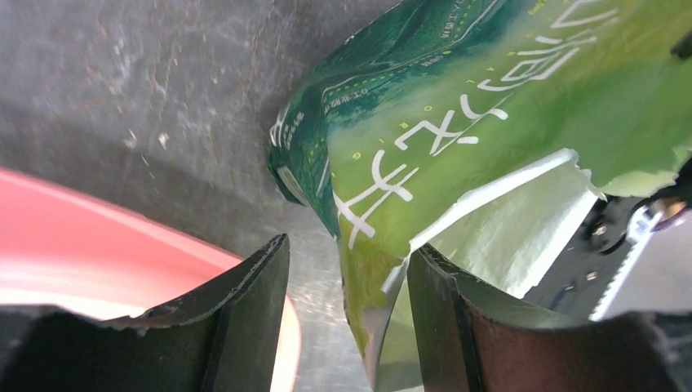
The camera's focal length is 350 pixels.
Measured from the camera, is the surface at (463,164) farther than the bag located at (457,122)? True or false?

False

How far back from the lens is the surface at (194,265)? I need it in inches.

Around 8.6 inches

What distance is the surface at (187,66) from the camera at? I need it in inches.

Around 11.3 inches

